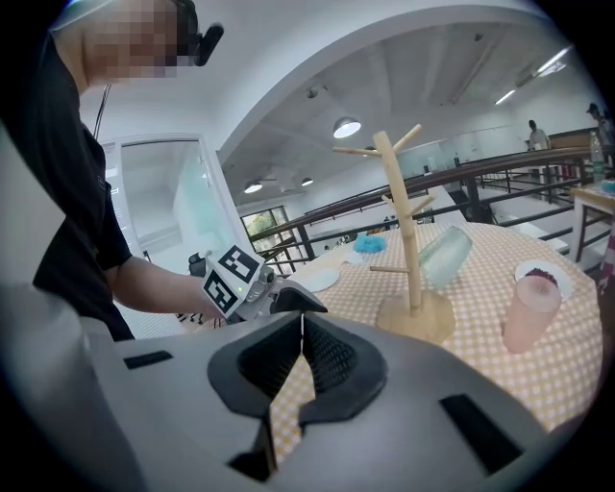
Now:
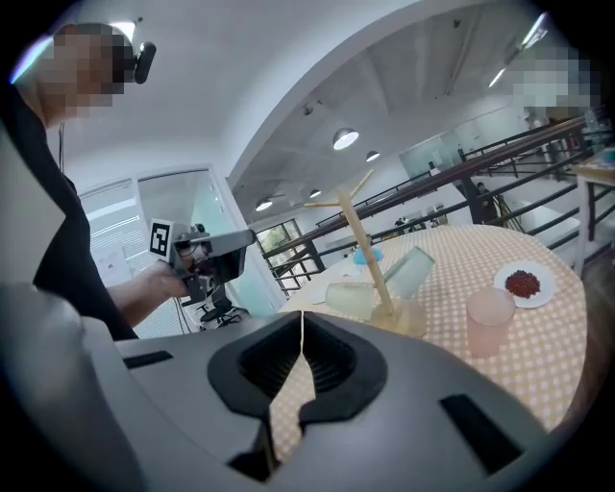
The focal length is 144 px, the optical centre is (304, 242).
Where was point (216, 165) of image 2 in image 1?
[207, 137]
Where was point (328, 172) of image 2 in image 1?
[322, 162]
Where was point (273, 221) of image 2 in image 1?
[261, 206]
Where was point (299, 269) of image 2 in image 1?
[283, 256]
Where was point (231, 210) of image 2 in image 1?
[218, 187]
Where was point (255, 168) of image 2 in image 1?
[247, 148]
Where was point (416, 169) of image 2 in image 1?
[410, 171]
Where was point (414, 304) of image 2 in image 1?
[437, 296]
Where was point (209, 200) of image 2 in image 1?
[196, 173]
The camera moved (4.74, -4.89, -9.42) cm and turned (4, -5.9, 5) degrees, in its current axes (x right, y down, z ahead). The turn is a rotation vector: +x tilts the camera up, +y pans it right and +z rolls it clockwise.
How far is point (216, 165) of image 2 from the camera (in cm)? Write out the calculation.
In image 1: (207, 137)
Lens distortion: too large to triangulate
Estimated depth ≈ 167.3 cm
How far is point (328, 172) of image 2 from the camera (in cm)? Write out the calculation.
In image 1: (322, 162)
Lens distortion: too large to triangulate
Estimated depth ≈ 616.6 cm
